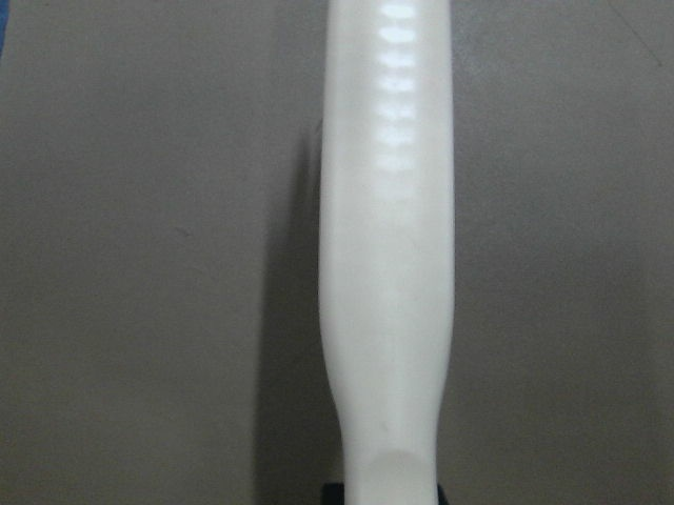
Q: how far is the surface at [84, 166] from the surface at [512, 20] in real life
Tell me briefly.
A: Best guess: 237 mm.
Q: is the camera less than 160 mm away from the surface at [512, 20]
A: No
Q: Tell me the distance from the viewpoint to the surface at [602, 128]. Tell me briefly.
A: 255 mm.
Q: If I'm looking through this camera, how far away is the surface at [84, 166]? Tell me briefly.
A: That's 247 mm.
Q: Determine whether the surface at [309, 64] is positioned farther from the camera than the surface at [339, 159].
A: Yes
